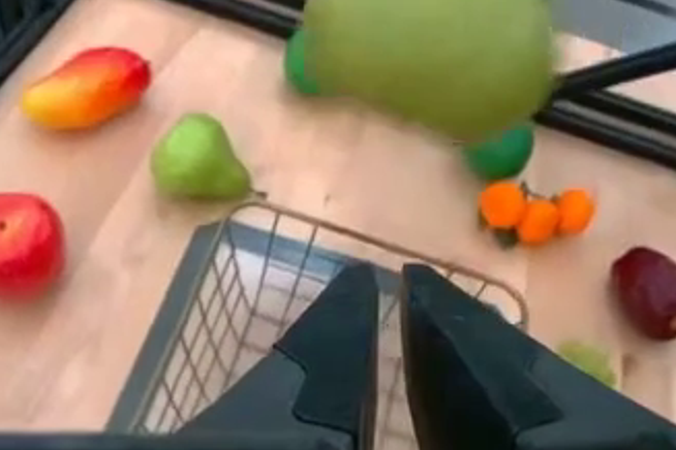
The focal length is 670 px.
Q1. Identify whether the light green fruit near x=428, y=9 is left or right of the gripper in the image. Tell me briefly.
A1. Right for the light green fruit near x=428, y=9.

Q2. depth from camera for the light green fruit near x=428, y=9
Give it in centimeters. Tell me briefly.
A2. 17.6 cm from the camera.

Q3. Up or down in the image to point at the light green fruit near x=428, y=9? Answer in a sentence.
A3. Head up to aim at the light green fruit near x=428, y=9.

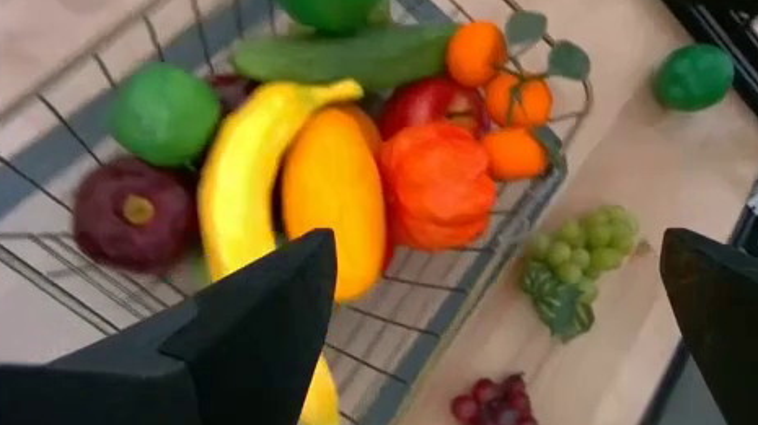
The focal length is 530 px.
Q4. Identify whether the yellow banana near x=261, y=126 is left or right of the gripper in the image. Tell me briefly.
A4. Left for the yellow banana near x=261, y=126.

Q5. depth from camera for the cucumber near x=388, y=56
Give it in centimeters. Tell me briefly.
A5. 32.8 cm from the camera.

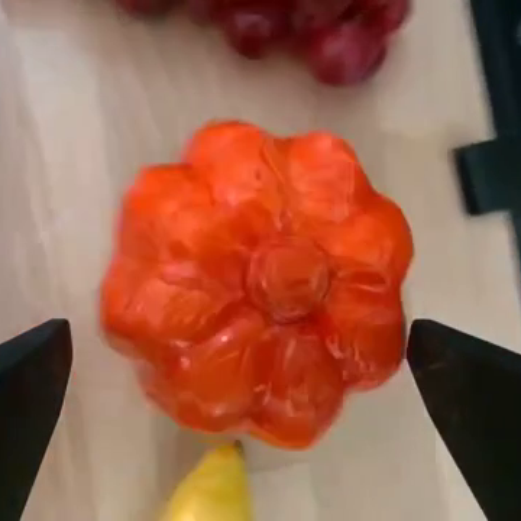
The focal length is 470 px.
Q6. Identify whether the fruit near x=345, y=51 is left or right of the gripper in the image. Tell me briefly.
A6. Right for the fruit near x=345, y=51.

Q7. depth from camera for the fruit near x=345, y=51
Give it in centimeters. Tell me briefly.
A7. 14.7 cm from the camera.

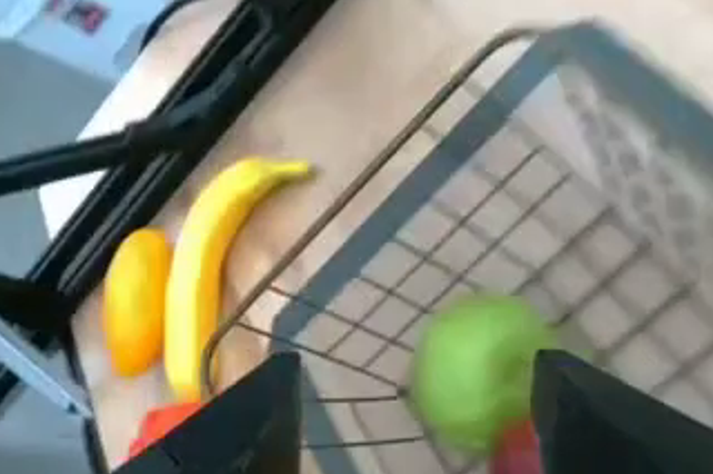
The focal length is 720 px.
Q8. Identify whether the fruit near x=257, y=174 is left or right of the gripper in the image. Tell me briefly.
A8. Left for the fruit near x=257, y=174.

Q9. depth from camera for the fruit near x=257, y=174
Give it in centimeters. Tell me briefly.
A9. 51.9 cm from the camera.

